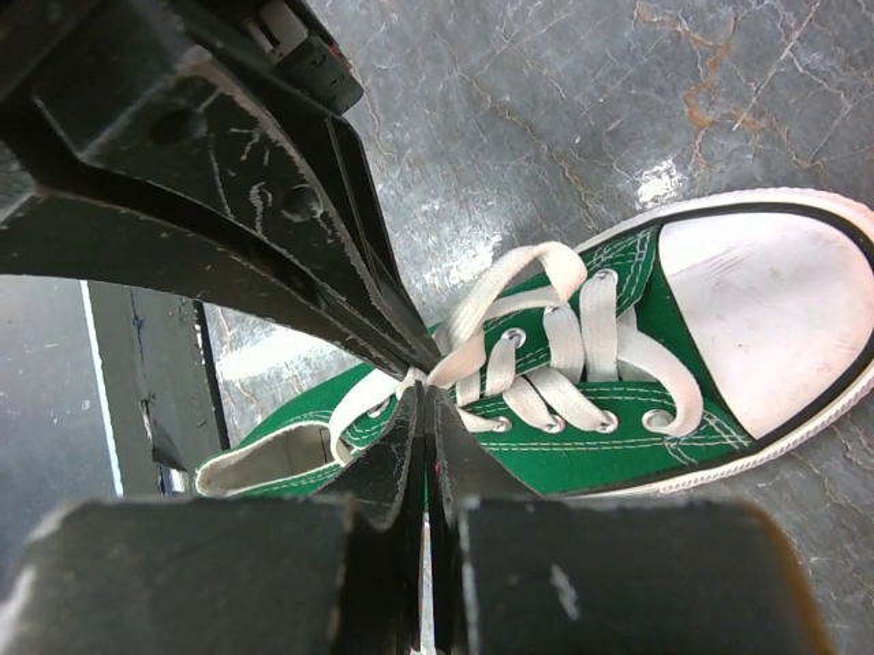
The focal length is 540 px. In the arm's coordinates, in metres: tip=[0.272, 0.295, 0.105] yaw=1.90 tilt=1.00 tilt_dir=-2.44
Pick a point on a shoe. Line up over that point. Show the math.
Shoe: at (675, 351)
Where the gripper would land: (471, 395)
Error right in the image: about 0.060 m
Error up in the image: about 0.014 m
Image right, in the arm's axes = (cos(yaw), sin(yaw)) = (cos(1.90), sin(1.90)) = (-0.323, 0.946)
Image up, in the arm's axes = (-sin(yaw), cos(yaw)) = (-0.946, -0.323)
Move = error right * image right + error up * image up = 0.060 * (-0.323, 0.946) + 0.014 * (-0.946, -0.323) = (-0.033, 0.052) m
Goal = tip + move = (0.272, 0.295) + (-0.033, 0.052) = (0.239, 0.347) m
Length of the move = sqrt((-0.033)^2 + 0.052^2) = 0.062 m
Lined up already (within 0.02 m)? 0.062 >= 0.02, so no
